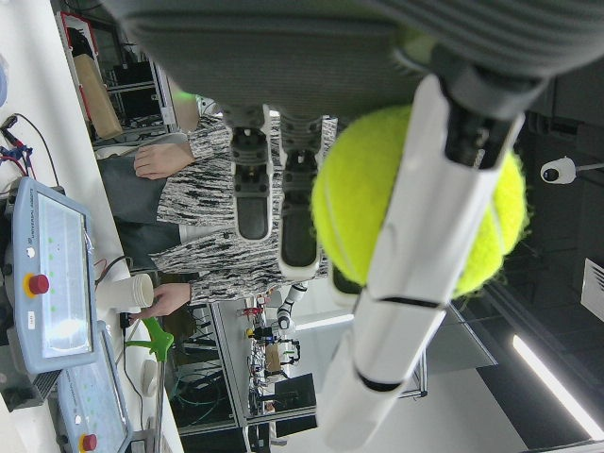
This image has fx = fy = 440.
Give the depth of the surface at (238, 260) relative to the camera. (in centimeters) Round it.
129 cm.
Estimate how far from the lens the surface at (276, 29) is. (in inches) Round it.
3 in.
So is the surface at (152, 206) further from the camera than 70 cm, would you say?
Yes.
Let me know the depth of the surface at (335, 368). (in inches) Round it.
4 in.
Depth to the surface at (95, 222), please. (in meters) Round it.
1.11 m.
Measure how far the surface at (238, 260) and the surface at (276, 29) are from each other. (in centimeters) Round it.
124 cm.
